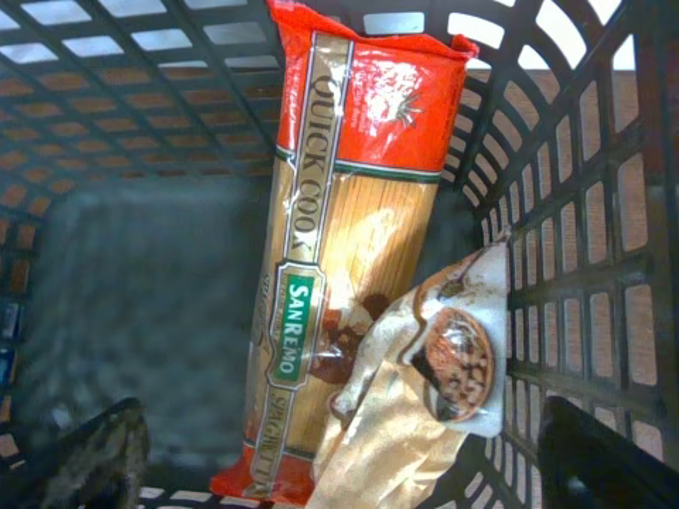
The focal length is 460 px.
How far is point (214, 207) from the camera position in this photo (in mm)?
370

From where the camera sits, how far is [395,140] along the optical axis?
0.630 feet

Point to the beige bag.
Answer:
[422, 403]

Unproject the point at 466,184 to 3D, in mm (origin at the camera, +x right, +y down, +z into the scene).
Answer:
(88, -49, 318)

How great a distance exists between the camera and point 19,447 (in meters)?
0.369

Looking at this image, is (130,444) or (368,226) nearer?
(130,444)

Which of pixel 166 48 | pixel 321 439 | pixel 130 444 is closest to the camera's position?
pixel 130 444

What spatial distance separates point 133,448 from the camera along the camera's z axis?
0.090 metres

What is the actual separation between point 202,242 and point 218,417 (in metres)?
0.136

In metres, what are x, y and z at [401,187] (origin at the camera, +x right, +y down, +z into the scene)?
(0.027, -0.030, 0.203)

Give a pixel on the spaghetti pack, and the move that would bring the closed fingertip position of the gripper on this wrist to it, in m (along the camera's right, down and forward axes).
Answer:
(338, 242), offset (-0.002, -0.040, 0.116)

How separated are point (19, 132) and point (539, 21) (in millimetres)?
325

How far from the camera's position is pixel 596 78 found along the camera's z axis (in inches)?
5.93

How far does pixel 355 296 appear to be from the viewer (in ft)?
0.731

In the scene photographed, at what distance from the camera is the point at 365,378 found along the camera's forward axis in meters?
0.217

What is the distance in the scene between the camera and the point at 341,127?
187mm

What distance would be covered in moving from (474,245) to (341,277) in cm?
14.8

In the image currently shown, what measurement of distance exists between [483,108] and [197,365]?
0.272 meters

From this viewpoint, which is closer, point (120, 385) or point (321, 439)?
point (321, 439)
